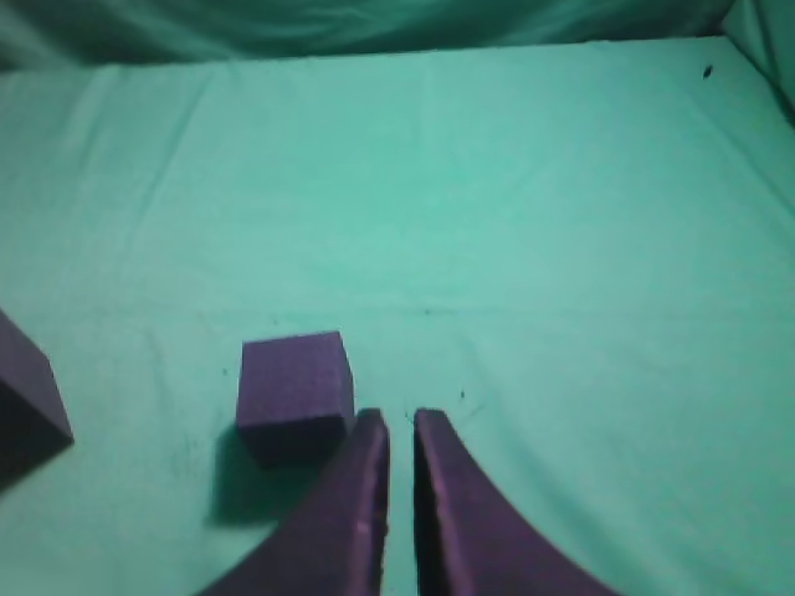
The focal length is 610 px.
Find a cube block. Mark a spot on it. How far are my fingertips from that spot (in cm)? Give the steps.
Where the fingertips would meet: pixel (394, 403), depth: about 12.1 cm
Cube block: pixel (293, 390), depth: about 32.2 cm
Ahead = object depth - fingertip depth = 32.2 - 12.1 = 20.1 cm
Right of the fingertips: about -5.5 cm
Down from the fingertips: about 3.5 cm
Straight-line distance = sqrt(ahead^2 + right^2 + down^2) = sqrt(20.1^2 + (-5.5)^2 + 3.5^2) = 21.1 cm
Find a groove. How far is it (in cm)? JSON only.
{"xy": [25, 397], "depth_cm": 32.5}
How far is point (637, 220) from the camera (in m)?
0.455
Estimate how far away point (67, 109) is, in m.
0.659
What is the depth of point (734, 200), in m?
0.458
